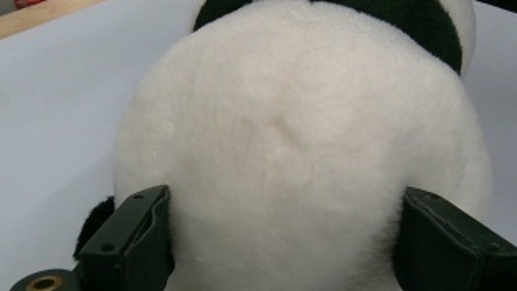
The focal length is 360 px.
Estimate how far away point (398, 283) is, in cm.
9.4
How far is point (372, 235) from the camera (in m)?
0.094
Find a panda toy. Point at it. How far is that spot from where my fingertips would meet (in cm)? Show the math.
Where the fingertips would meet: at (280, 215), depth ≈ 11.4 cm
Panda toy: at (301, 113), depth ≈ 10.8 cm
Ahead = object depth − fingertip depth = 10.8 − 11.4 = -0.6 cm
Right of the fingertips ≈ 0.6 cm
Down from the fingertips ≈ -3.1 cm
Distance = √(ahead² + right² + down²) = √((-0.6)² + 0.6² + (-3.1)²) = 3.2 cm
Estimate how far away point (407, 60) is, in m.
0.115
